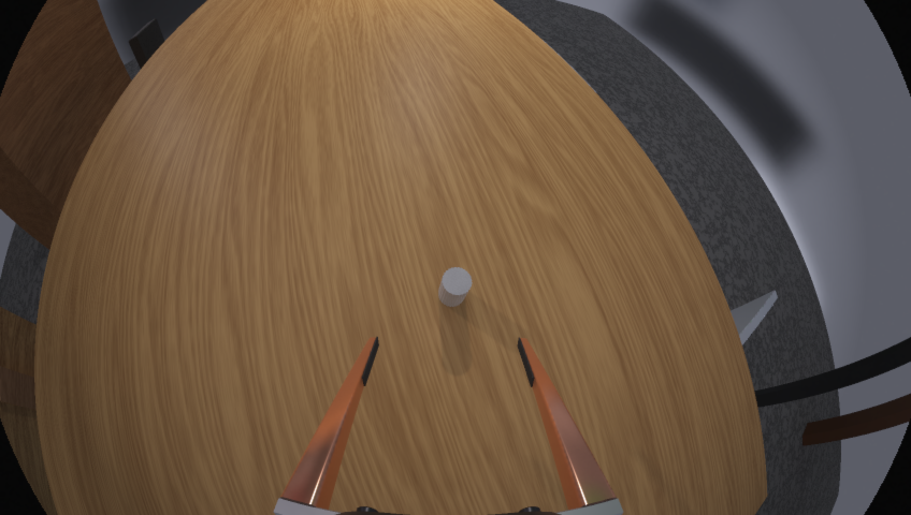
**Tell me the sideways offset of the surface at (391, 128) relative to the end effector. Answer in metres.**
left 0.059 metres

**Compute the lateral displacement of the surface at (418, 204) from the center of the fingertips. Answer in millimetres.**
left 25 millimetres

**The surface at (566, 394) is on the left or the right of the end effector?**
right

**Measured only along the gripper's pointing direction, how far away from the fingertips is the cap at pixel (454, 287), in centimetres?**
5.4 centimetres

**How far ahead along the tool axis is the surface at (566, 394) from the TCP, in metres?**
0.030 metres

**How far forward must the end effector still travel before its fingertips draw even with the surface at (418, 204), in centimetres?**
12.8 centimetres

